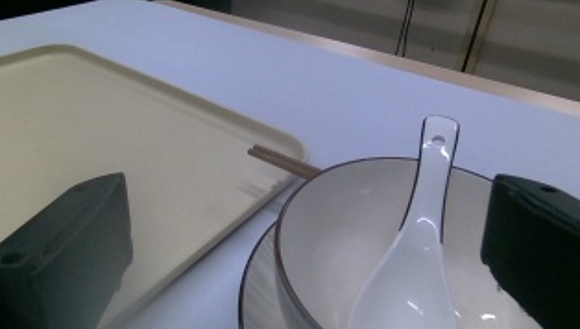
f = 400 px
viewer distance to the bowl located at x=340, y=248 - 19 centimetres
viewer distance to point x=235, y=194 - 27 centimetres
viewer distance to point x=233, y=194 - 27 centimetres
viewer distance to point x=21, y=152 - 30 centimetres
